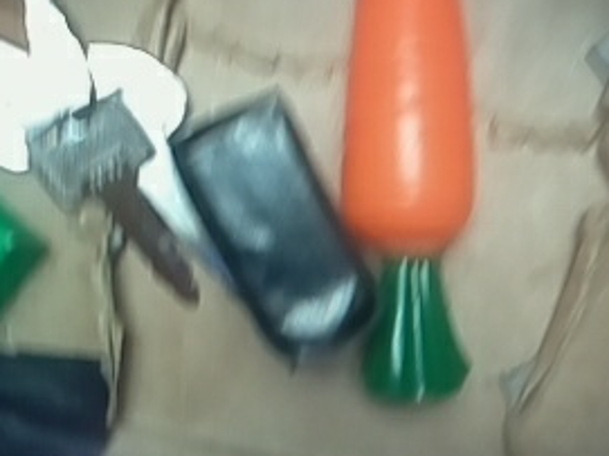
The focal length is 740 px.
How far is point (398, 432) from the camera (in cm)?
17.5
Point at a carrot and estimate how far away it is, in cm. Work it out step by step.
Pixel: (410, 160)
Edges: (347, 101), (470, 101)
Size in pixels = 470 - 347 = 123 px
True size: about 2.6 cm
Depth = focal length * true size / size in pixels = 740 * 2.6 / 123 = 15.6 cm
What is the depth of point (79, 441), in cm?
17.1
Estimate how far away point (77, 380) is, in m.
0.170
